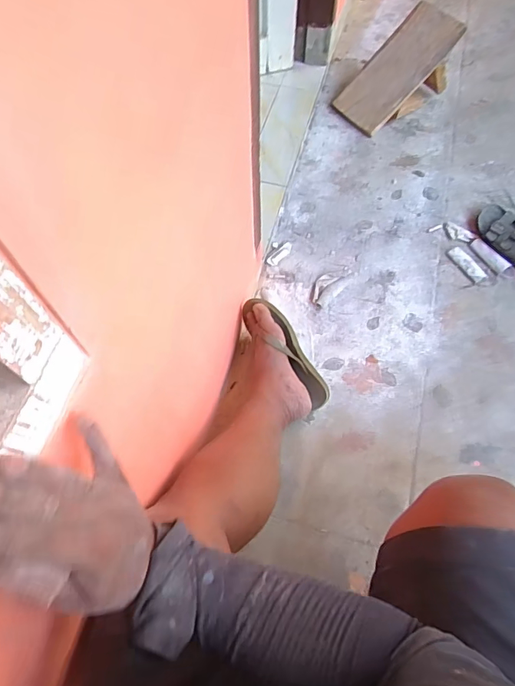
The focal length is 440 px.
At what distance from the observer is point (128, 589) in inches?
12.14

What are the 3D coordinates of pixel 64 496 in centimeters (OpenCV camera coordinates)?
(-12.9, 10.3, 28.9)

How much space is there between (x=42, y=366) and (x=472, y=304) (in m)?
0.938

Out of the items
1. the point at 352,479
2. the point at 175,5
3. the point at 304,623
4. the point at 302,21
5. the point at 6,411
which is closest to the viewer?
the point at 6,411

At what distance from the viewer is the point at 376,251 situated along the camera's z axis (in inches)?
42.19

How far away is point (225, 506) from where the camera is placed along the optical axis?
56.5cm

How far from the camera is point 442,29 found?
3.888ft

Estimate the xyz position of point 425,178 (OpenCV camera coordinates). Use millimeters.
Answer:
(437, -428, 1180)

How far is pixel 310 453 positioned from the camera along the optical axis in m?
0.840

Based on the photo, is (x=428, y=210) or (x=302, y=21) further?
(x=302, y=21)

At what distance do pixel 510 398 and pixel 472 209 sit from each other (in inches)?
20.59

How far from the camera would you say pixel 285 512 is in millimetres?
795

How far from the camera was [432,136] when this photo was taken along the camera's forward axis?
49.86 inches

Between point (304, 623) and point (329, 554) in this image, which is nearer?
point (304, 623)

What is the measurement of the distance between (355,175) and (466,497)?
992 millimetres

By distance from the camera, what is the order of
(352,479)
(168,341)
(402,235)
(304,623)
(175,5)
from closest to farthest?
(304,623), (175,5), (168,341), (352,479), (402,235)

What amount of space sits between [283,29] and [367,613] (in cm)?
145.7

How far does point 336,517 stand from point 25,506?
2.062 feet

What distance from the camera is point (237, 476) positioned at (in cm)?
59.3

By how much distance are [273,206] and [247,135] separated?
1.431 ft

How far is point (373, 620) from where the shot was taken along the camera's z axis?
320 mm

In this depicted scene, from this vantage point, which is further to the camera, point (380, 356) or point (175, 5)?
point (380, 356)

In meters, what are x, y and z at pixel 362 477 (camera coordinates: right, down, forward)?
(0.197, 0.252, 0.822)
